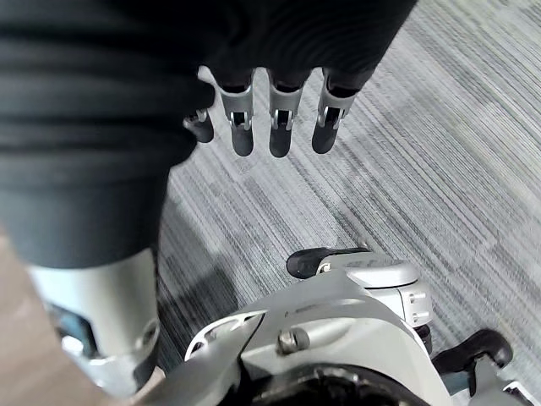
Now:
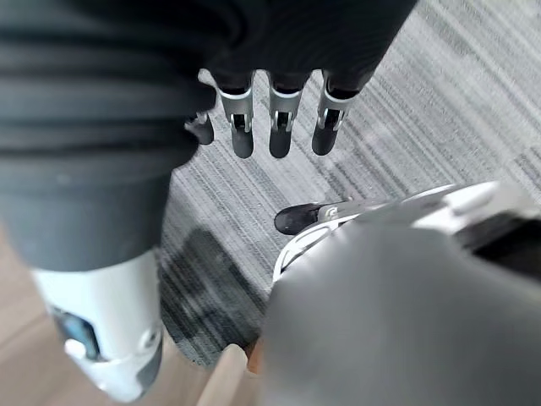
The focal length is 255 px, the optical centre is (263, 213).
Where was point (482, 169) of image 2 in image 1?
[510, 221]
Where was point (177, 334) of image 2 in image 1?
hidden
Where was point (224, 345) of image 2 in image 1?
hidden
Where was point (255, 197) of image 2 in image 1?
[269, 238]
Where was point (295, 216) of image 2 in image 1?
[307, 261]
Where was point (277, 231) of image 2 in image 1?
[289, 274]
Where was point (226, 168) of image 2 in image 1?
[242, 209]
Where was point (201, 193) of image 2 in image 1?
[217, 232]
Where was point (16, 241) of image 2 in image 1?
on the gripper
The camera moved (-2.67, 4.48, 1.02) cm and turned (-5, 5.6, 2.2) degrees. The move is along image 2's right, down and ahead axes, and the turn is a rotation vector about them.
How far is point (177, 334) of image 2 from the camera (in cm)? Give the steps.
In image 1: hidden, so can't triangulate
Depth ≈ 60.0 cm
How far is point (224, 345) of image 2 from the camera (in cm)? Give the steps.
In image 1: hidden, so can't triangulate
Depth ≈ 58.6 cm
